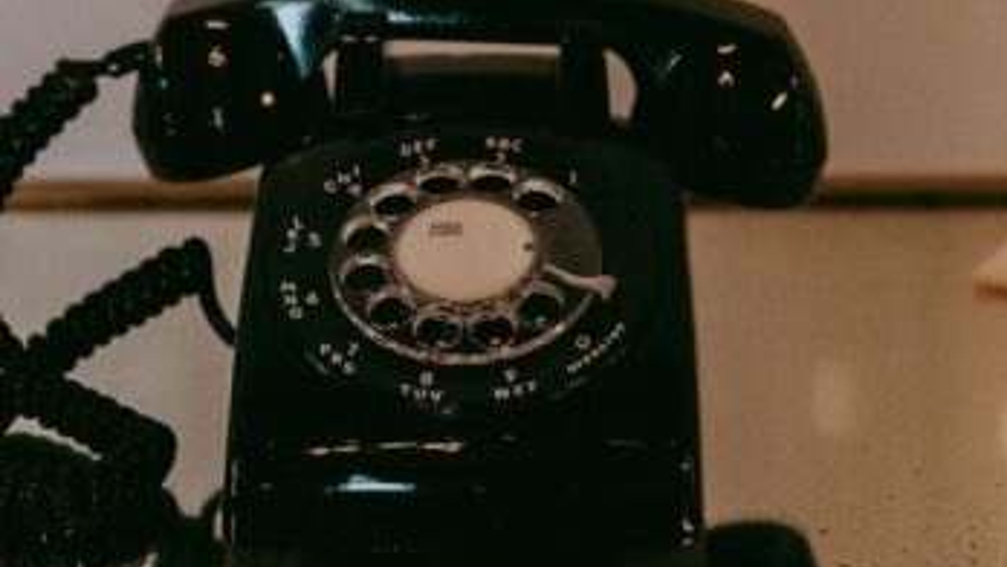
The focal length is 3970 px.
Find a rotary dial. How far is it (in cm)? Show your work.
Pixel: (467, 261)
Opposite edges: (331, 267), (600, 258)
Apparent size = sqrt((600 - 331)**2 + (267 - 258)**2) = 269 px
Real size ~ 8.1 cm
Depth = focal length * real size / apparent size = 3970 * 8.1 / 269 = 119.5 cm
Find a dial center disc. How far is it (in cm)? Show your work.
Pixel: (464, 250)
Opposite edges: (394, 253), (533, 247)
Apparent size = sqrt((533 - 394)**2 + (253 - 247)**2) = 139 px
Real size ~ 4.2 cm
Depth = focal length * real size / apparent size = 3970 * 4.2 / 139 = 120.0 cm
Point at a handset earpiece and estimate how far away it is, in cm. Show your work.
Pixel: (736, 117)
Opposite edges: (649, 67), (820, 166)
Apparent size = sqrt((820 - 649)**2 + (166 - 67)**2) = 198 px
Real size ~ 6.4 cm
Depth = focal length * real size / apparent size = 3970 * 6.4 / 198 = 128.3 cm
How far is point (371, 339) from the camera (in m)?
1.173
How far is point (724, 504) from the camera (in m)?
1.236
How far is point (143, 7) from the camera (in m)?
1.542
